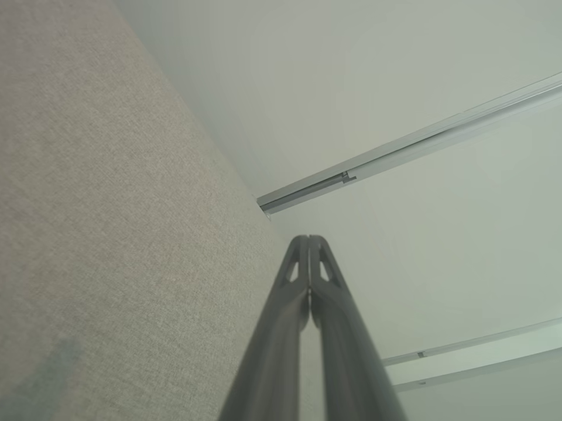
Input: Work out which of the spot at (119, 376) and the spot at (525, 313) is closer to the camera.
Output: spot at (119, 376)
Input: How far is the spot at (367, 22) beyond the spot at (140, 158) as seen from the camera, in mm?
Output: 257
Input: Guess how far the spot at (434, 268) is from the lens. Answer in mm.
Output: 847
